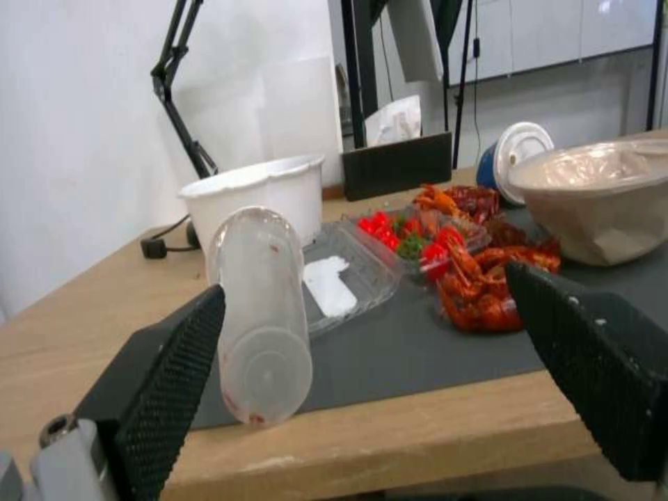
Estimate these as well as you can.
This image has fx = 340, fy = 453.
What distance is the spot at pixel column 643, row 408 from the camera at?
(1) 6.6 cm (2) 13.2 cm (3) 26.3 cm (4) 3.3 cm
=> 1
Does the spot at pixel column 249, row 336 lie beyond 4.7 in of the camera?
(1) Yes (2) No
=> 1
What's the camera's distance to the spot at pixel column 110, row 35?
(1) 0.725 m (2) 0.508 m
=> 1
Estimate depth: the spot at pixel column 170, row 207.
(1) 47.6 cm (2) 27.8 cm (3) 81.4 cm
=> 3
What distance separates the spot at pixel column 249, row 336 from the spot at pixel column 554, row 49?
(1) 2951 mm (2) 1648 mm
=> 1
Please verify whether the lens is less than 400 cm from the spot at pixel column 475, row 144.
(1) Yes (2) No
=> 1
